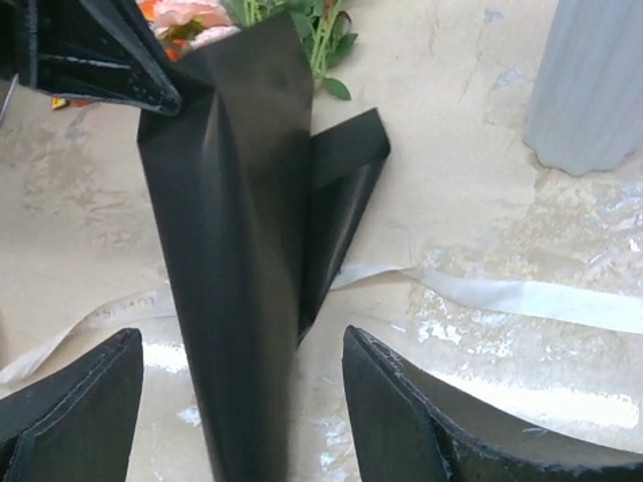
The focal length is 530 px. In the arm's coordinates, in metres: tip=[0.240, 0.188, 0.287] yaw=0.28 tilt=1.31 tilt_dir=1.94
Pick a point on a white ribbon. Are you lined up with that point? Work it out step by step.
White ribbon: pixel (593, 308)
Where the gripper would land, going straight down: (365, 445)
Error right in the picture ≈ 0.165 m
Error up in the picture ≈ 0.086 m
Picture right, in the arm's axes = (cos(yaw), sin(yaw)) = (cos(0.28), sin(0.28)) = (0.961, 0.276)
Picture up, in the arm's axes = (-sin(yaw), cos(yaw)) = (-0.276, 0.961)
Move = error right × picture right + error up × picture up = 0.165 × (0.961, 0.276) + 0.086 × (-0.276, 0.961) = (0.135, 0.128) m
New position = tip + move = (0.240, 0.188) + (0.135, 0.128) = (0.375, 0.316) m
Length of the move = √(0.135² + 0.128²) = 0.186 m
Lined up (within 0.02 m)? 0.186 ≥ 0.02, so no
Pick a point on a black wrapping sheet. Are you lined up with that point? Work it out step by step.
Black wrapping sheet: pixel (260, 200)
Where the gripper would land, going straight down: (365, 445)
Error right in the picture ≈ -0.035 m
Error up in the picture ≈ 0.131 m
Picture right, in the arm's axes = (cos(yaw), sin(yaw)) = (cos(0.28), sin(0.28)) = (0.961, 0.276)
Picture up, in the arm's axes = (-sin(yaw), cos(yaw)) = (-0.276, 0.961)
Move = error right × picture right + error up × picture up = -0.035 × (0.961, 0.276) + 0.131 × (-0.276, 0.961) = (-0.070, 0.116) m
New position = tip + move = (0.240, 0.188) + (-0.070, 0.116) = (0.170, 0.304) m
Length of the move = √((-0.070)² + 0.116²) = 0.135 m
Lined up (within 0.02 m)? 0.135 ≥ 0.02, so no
